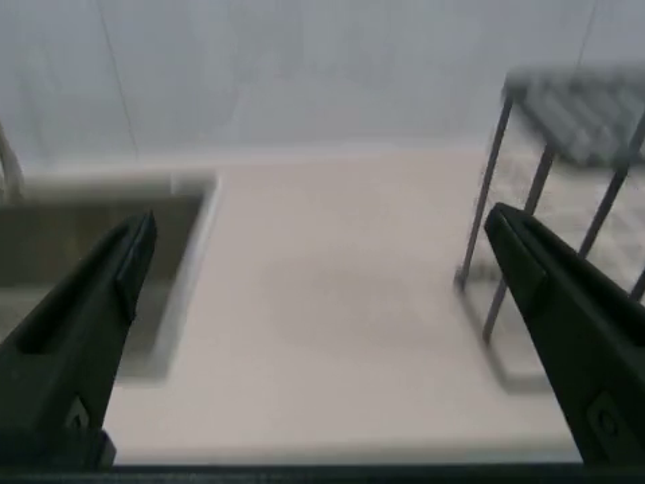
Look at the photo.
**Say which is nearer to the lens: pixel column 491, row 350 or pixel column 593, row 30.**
pixel column 491, row 350

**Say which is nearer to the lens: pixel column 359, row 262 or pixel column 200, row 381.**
pixel column 200, row 381

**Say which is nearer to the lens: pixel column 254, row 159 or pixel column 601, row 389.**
pixel column 601, row 389

